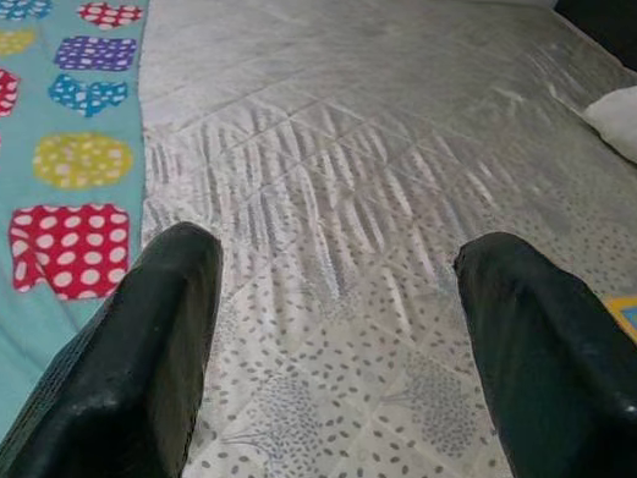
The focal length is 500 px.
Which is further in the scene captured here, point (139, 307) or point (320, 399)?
point (320, 399)

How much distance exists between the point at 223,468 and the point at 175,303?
42.3cm

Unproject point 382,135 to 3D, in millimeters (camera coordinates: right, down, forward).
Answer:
(114, -187, 881)

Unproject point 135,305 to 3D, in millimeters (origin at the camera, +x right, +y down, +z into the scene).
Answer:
(-25, 9, 67)

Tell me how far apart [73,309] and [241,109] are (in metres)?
0.480

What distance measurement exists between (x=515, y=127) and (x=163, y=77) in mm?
704

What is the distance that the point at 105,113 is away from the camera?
0.774 m

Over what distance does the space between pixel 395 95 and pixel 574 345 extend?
990 mm

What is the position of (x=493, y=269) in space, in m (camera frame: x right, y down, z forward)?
(0.031, 0.005, 0.087)

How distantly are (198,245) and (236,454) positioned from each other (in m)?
0.414

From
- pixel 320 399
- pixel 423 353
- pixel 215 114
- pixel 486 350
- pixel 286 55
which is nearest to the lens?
pixel 486 350

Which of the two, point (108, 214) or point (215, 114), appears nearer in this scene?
point (108, 214)

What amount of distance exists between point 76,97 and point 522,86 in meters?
0.974

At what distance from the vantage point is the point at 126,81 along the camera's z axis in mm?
853

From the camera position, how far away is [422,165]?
2.741 feet

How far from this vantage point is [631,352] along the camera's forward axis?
0.213 ft

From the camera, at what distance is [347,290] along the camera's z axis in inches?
24.03

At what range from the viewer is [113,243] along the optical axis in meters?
0.589

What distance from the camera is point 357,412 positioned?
1.638 feet

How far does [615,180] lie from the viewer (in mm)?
933

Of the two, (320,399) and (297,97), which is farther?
(297,97)

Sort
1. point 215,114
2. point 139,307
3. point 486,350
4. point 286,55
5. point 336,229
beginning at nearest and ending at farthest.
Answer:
1. point 139,307
2. point 486,350
3. point 336,229
4. point 215,114
5. point 286,55

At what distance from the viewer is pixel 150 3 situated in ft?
3.659
